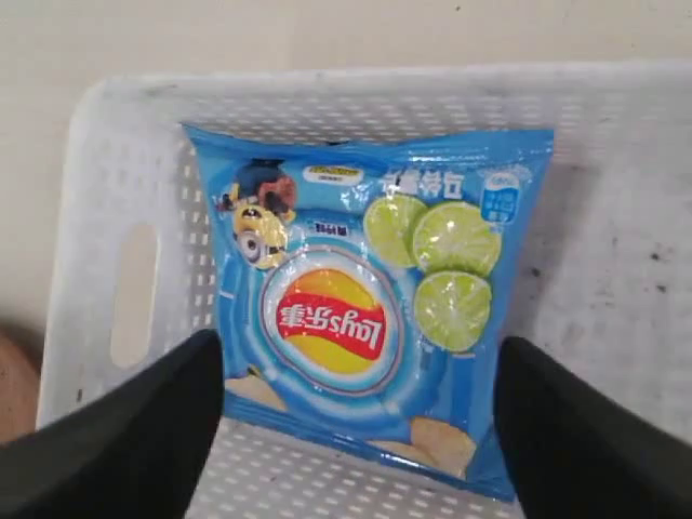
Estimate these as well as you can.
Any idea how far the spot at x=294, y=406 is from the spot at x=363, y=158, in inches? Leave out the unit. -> 3.8
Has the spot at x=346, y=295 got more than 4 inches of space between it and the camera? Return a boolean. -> True
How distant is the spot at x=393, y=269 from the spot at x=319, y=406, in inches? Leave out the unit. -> 2.4
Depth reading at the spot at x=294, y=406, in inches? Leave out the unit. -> 7.9
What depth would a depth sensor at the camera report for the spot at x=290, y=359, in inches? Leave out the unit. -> 7.6
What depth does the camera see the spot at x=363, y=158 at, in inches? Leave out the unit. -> 6.8
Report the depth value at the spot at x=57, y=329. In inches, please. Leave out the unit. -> 7.4
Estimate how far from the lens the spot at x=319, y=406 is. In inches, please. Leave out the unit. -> 7.7
